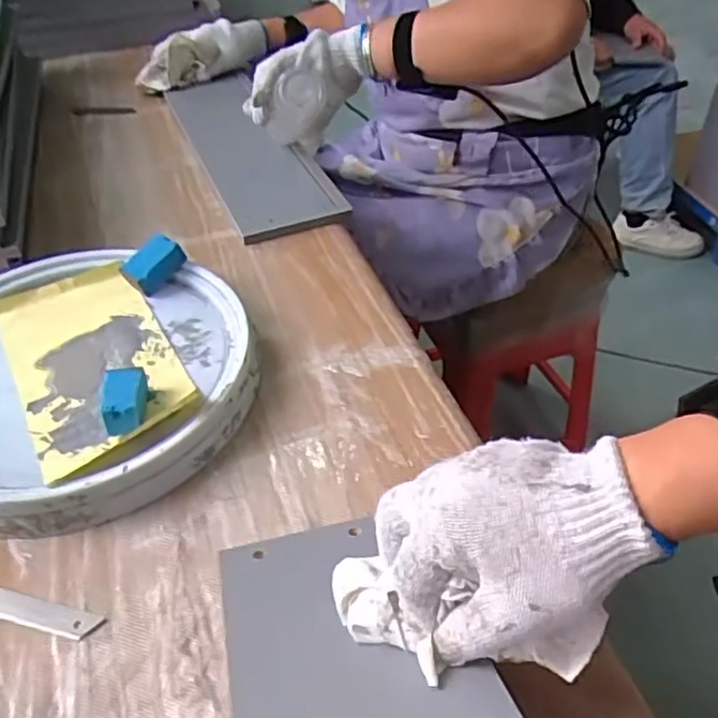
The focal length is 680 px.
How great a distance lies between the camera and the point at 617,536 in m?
0.287

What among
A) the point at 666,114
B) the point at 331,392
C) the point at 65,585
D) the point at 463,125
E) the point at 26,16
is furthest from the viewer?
the point at 666,114

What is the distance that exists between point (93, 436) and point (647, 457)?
392 millimetres

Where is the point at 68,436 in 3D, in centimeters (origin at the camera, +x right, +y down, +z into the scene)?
(-22.2, 5.9, 51.8)

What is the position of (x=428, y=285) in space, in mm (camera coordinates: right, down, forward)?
(91, -97, 904)

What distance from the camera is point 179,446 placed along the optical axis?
0.497 metres

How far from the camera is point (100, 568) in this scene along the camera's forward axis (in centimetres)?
45.8

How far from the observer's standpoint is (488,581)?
307 mm

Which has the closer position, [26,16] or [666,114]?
[26,16]

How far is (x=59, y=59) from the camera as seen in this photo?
3.919 feet

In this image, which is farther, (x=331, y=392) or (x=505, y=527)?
(x=331, y=392)

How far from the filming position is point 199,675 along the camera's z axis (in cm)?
40.6

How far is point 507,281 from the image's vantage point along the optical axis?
940mm

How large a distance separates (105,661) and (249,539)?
4.49 inches

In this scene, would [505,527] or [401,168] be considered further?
[401,168]

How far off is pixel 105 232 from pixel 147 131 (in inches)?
8.81

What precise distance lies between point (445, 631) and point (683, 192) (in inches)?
90.59

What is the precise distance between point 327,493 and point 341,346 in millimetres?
158

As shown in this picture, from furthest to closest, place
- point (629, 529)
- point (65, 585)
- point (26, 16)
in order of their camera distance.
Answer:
point (26, 16), point (65, 585), point (629, 529)

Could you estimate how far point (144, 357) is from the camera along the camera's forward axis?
22.88 inches

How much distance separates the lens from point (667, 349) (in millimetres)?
1837

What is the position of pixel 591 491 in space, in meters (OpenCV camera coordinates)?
(0.101, 0.058, 0.297)

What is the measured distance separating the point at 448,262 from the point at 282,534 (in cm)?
52.1
